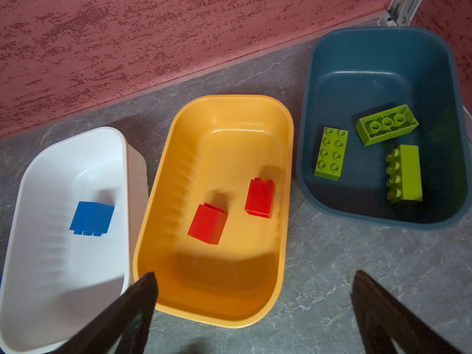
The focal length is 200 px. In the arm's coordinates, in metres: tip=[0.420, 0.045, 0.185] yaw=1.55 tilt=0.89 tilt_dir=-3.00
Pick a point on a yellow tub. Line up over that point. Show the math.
Yellow tub: pixel (222, 275)
Where the gripper would land: (275, 271)
Gap right in the image ~ -0.068 m
Gap up in the image ~ -0.005 m
Image right, in the arm's axes = (cos(yaw), sin(yaw)) = (cos(1.55), sin(1.55)) = (0.021, 1.000)
Image up, in the arm's axes = (-sin(yaw), cos(yaw)) = (-1.000, 0.021)
Move = gap right * image right + gap up * image up = -0.068 * (0.021, 1.000) + (-0.005) * (-1.000, 0.021) = (0.004, -0.068) m
New position = tip + move = (0.420, 0.045) + (0.004, -0.068) = (0.424, -0.023) m
Length of the move = sqrt(0.004**2 + (-0.068)**2) = 0.068 m
Lined up before the move (within 0.02 m)? 0.068 >= 0.02, so no
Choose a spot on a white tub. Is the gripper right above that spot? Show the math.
White tub: pixel (63, 261)
Where the gripper would land: (275, 271)
Gap right in the image ~ -0.311 m
Gap up in the image ~ 0.012 m
Image right, in the arm's axes = (cos(yaw), sin(yaw)) = (cos(1.55), sin(1.55)) = (0.021, 1.000)
Image up, in the arm's axes = (-sin(yaw), cos(yaw)) = (-1.000, 0.021)
Move = gap right * image right + gap up * image up = -0.311 * (0.021, 1.000) + 0.012 * (-1.000, 0.021) = (-0.019, -0.311) m
New position = tip + move = (0.420, 0.045) + (-0.019, -0.311) = (0.401, -0.266) m
Length of the move = sqrt((-0.019)**2 + (-0.311)**2) = 0.312 m
Lined up (within 0.02 m)? 0.312 >= 0.02, so no
